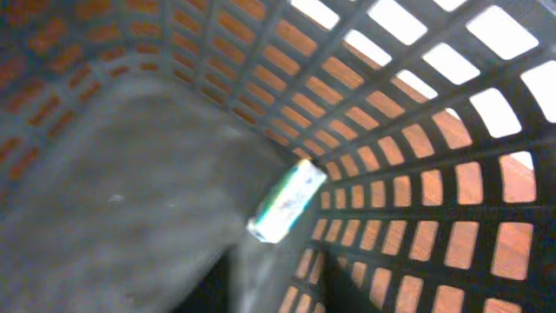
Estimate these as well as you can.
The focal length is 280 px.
Out of the surface at column 449, row 175 and the surface at column 447, row 289, the one further from the camera is the surface at column 449, row 175.
Comparing how far the surface at column 194, row 277 and the surface at column 486, row 187 are from the camera, the nearer is the surface at column 486, row 187.
The surface at column 198, row 203 has a depth from the camera of 259 mm.
